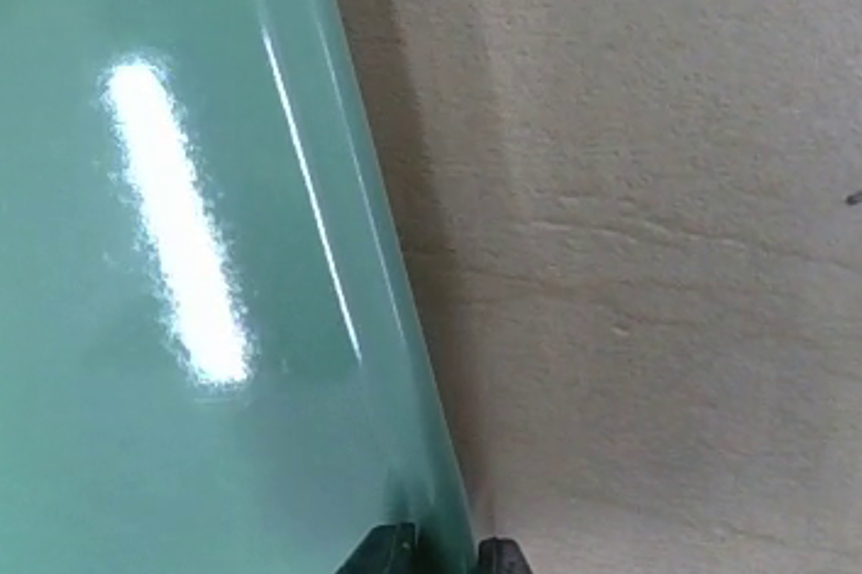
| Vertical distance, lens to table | 0.13 metres |
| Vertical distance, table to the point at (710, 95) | 0.00 metres |
